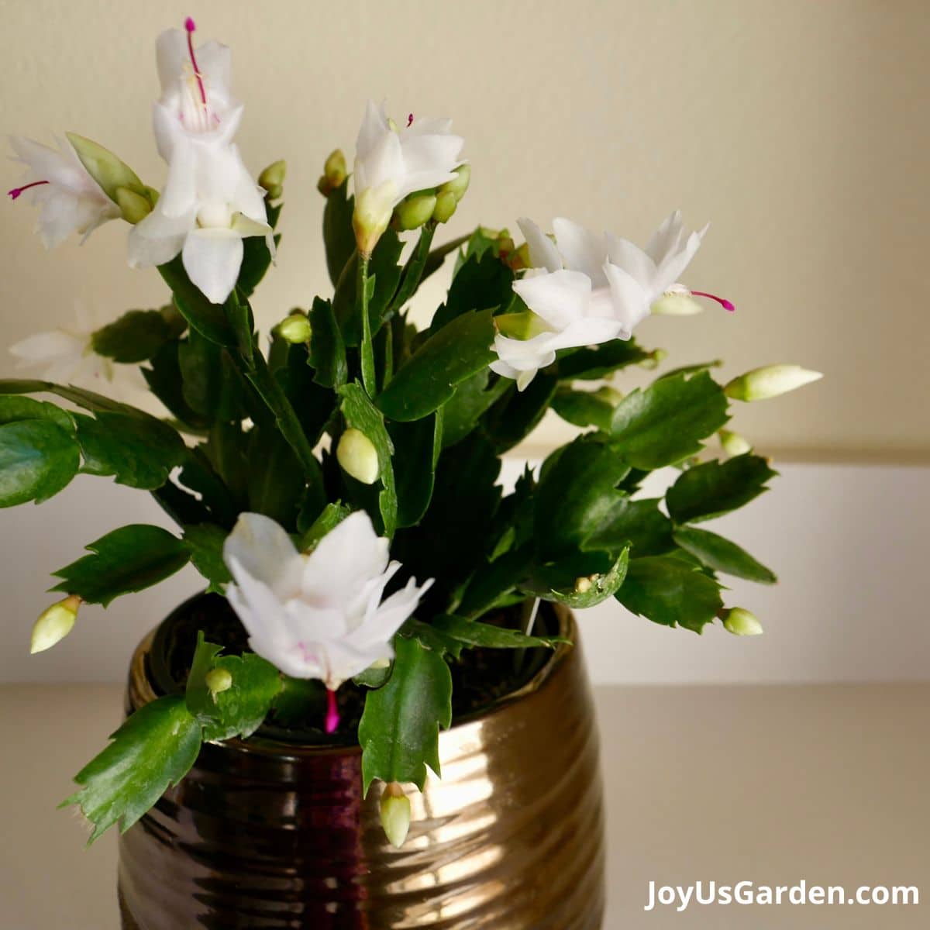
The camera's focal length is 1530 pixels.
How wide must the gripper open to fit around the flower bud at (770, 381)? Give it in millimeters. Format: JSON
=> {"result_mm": 10}
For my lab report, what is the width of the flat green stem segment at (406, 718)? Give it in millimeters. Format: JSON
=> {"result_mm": 22}
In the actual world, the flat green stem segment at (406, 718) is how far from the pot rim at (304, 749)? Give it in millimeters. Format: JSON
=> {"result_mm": 33}
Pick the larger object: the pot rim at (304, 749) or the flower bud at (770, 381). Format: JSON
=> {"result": "pot rim"}
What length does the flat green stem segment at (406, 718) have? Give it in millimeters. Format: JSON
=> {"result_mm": 37}
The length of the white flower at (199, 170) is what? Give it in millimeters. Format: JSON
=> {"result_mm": 69}
